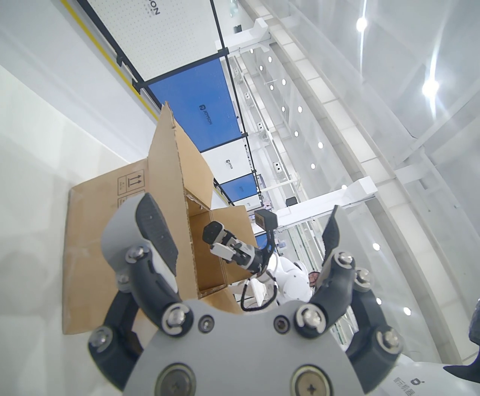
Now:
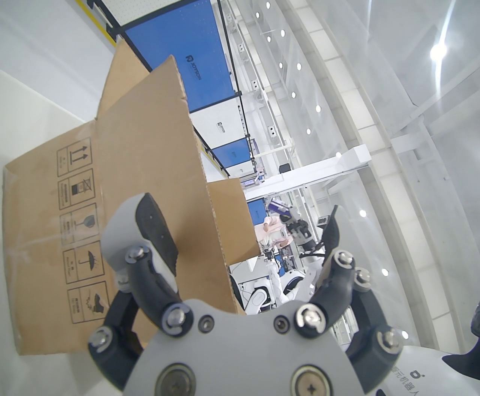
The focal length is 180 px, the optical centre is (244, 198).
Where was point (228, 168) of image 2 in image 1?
[235, 202]
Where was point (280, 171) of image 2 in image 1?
[287, 204]
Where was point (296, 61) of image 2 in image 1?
[297, 105]
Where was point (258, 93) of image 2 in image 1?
[264, 133]
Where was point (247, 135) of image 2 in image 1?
[254, 170]
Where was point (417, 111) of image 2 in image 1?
[417, 142]
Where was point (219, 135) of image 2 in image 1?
[227, 171]
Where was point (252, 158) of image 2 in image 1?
[258, 192]
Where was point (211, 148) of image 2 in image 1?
[220, 183]
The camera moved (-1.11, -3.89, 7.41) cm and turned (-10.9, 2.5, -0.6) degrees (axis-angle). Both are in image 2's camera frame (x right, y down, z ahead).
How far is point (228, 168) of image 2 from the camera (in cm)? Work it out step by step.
Same point in image 1: (235, 202)
Lens distortion: small
With the camera's turn undone = (235, 202) rotated by (10.9, -2.5, 0.6) degrees = (227, 167)
Shift in x = 227 − 228 = -1 px, too small to triangulate
Depth by eye ≈ 555.8 cm
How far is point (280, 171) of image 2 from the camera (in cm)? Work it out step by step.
Same point in image 1: (287, 204)
Lens distortion: small
With the camera's turn undone = (287, 204) rotated by (10.9, -2.5, 0.6) degrees = (279, 170)
Shift in x = 279 − 280 = -1 px, too small to triangulate
Depth by eye ≈ 758.4 cm
